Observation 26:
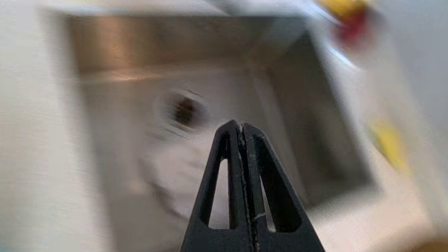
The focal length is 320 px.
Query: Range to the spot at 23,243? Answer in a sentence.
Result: The spot at 23,243 sits 14.4 inches from the camera.
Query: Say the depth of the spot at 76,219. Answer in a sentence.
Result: The spot at 76,219 lies at roughly 15.7 inches from the camera.
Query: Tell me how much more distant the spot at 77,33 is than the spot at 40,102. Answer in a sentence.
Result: The spot at 77,33 is more remote from the camera than the spot at 40,102 by 3.1 inches.
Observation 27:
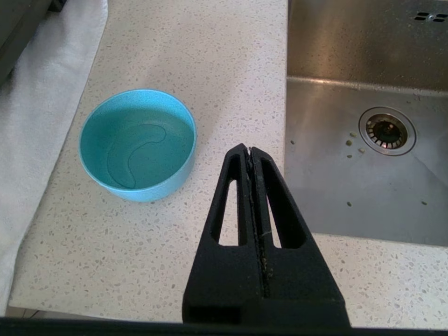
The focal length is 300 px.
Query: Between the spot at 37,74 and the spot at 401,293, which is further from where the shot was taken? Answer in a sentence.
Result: Of the spot at 401,293 and the spot at 37,74, the more distant from the viewpoint is the spot at 37,74.
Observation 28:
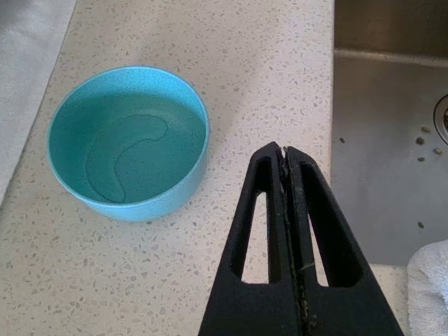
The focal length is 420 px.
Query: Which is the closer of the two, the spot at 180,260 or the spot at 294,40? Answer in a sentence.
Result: In the depth comparison of the spot at 180,260 and the spot at 294,40, the closer one is the spot at 180,260.
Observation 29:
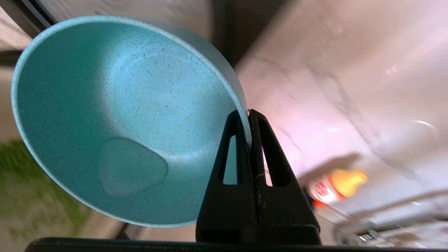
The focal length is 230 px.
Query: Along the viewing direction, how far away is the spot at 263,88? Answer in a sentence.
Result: The spot at 263,88 sits 16.7 inches from the camera.
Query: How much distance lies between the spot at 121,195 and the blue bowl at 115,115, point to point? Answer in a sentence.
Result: The actual distance between the spot at 121,195 and the blue bowl at 115,115 is close to 2.3 inches.
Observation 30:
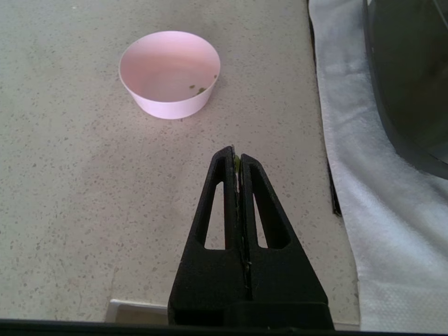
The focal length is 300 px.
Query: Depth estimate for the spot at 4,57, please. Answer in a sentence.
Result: The spot at 4,57 lies at roughly 15.9 inches from the camera.
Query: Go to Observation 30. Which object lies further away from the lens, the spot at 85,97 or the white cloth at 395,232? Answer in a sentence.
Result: In terms of distance to the camera, between the spot at 85,97 and the white cloth at 395,232 the larger belongs to the spot at 85,97.
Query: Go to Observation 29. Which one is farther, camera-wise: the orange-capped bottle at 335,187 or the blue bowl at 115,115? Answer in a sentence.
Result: From the camera's viewpoint, the farther of the orange-capped bottle at 335,187 and the blue bowl at 115,115 is the orange-capped bottle.
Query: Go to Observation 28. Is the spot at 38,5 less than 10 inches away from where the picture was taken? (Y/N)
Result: N
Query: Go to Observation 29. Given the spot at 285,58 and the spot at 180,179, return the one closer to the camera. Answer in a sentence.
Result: Checking the spot at 285,58 against the spot at 180,179, the one with less depth is the spot at 180,179.
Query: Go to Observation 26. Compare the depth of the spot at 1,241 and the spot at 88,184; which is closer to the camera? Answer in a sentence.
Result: Of the spot at 88,184 and the spot at 1,241, the one nearer the lens is the spot at 1,241.
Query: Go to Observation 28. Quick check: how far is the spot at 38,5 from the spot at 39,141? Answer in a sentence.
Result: The actual distance between the spot at 38,5 and the spot at 39,141 is close to 5.9 inches.
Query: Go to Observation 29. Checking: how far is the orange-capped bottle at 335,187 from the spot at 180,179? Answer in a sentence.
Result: The orange-capped bottle at 335,187 and the spot at 180,179 sit about 15.8 inches from each other.
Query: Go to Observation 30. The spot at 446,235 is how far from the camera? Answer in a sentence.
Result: As far as I can tell, the spot at 446,235 is 12.1 inches from the camera.
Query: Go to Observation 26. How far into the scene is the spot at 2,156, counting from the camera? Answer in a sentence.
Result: From where the picture was taken, the spot at 2,156 is about 15.5 inches away.
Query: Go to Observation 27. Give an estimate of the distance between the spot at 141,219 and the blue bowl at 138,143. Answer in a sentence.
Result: The estimated distance from the blue bowl at 138,143 to the spot at 141,219 is 3.4 inches.
